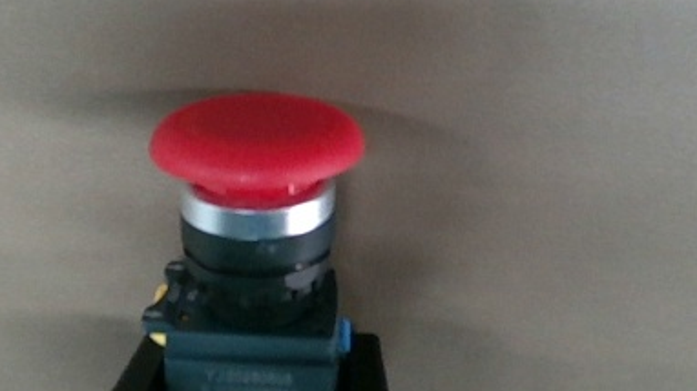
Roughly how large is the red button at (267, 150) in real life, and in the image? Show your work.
Real span ≈ 3.7 cm
Opposite edges: (150, 150), (362, 150)
Span in the image = 362 − 150 = 212 px
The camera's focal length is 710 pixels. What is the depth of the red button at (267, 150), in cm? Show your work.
Distance = focal length × real span ÷ span in the image = 710 × 3.7 ÷ 212 = 12.4 cm
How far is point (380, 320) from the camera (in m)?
0.157
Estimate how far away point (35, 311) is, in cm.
16.4
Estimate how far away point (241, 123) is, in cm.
12.7
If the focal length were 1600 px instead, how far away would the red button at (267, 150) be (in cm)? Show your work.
Distance = focal length × real span ÷ span in the image = 1600 × 3.7 ÷ 212 = 27.9 cm
